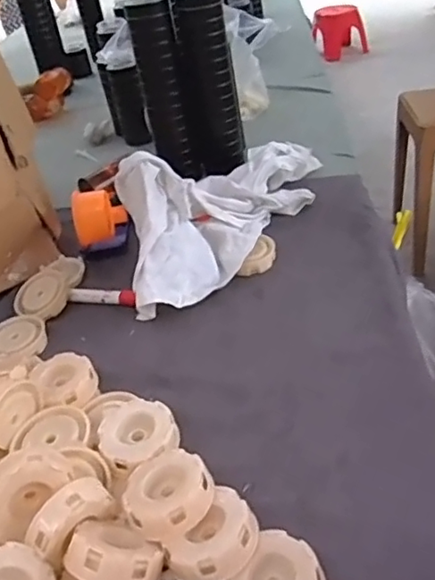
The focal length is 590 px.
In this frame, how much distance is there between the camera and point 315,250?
0.726 meters

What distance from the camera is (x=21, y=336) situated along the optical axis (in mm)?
662

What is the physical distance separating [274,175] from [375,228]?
0.167 meters

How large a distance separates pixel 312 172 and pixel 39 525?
25.02 inches

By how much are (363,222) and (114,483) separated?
450 mm

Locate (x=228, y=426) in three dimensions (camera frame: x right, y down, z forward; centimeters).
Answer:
(0.9, 11.9, 55.0)

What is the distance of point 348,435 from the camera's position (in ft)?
1.672

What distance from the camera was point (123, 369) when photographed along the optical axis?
2.033ft

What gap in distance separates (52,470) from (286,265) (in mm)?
371

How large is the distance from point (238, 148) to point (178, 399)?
480 millimetres

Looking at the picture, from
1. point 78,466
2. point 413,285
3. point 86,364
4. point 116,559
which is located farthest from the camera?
point 413,285

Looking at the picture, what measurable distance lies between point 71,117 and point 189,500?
102.0cm

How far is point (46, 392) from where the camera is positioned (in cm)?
56.0

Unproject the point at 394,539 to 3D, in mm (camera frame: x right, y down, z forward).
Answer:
(124, 171, 440)

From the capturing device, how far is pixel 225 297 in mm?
691

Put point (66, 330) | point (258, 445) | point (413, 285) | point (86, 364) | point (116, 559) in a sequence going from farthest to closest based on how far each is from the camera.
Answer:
point (413, 285)
point (66, 330)
point (86, 364)
point (258, 445)
point (116, 559)

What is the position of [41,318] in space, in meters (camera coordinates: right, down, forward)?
(-0.204, 0.030, 0.690)

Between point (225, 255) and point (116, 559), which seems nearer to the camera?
point (116, 559)

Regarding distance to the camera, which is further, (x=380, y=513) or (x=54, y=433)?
(x=54, y=433)

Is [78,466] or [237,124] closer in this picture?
[78,466]

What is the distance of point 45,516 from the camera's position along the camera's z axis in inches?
17.34

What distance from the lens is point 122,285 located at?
0.719 metres

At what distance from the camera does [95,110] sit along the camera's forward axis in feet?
4.087
